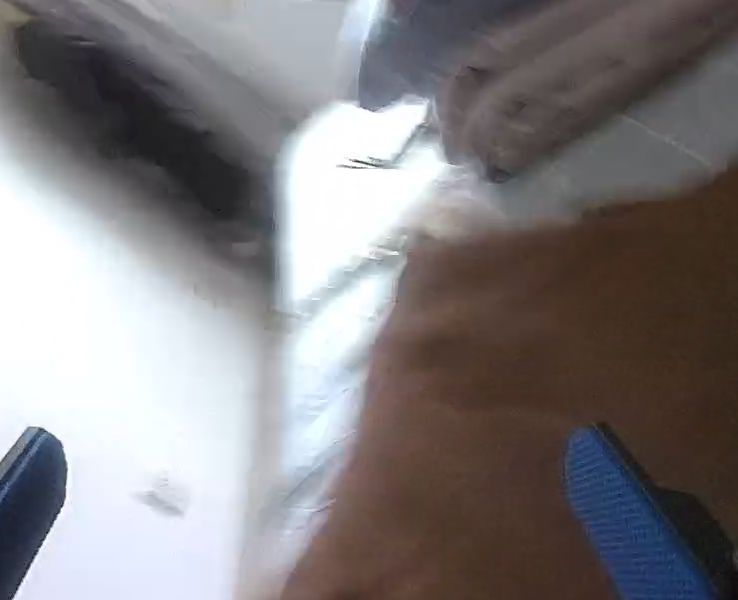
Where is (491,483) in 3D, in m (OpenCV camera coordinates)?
(0.044, 0.065, 0.208)

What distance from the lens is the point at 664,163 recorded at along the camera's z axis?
36.9 centimetres

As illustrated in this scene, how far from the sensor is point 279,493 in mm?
474

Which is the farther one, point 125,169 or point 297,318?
point 125,169

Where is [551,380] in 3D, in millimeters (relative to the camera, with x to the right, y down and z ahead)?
(65, 29, 212)

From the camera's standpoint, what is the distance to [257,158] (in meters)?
2.17

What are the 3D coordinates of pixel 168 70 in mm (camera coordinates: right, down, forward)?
(-693, -799, 1948)

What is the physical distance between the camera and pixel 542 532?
18.1 cm

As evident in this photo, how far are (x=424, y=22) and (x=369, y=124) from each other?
49.4 centimetres

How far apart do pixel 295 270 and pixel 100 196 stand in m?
1.32

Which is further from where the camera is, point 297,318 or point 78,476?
point 78,476

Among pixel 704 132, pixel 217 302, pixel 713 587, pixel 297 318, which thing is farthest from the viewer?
pixel 217 302

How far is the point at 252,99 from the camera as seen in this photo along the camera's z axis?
211.5 centimetres

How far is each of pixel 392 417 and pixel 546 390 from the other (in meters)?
0.08

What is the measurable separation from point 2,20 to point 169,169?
0.84m

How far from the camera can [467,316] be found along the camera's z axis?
271mm

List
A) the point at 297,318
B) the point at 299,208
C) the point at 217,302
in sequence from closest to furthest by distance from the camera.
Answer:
the point at 297,318, the point at 299,208, the point at 217,302

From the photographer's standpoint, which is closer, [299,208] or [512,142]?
[512,142]

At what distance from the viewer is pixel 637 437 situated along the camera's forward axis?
17.0 centimetres

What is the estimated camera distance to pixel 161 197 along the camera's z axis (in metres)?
2.11

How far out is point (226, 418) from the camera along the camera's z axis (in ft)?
5.39

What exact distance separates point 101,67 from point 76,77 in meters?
0.10
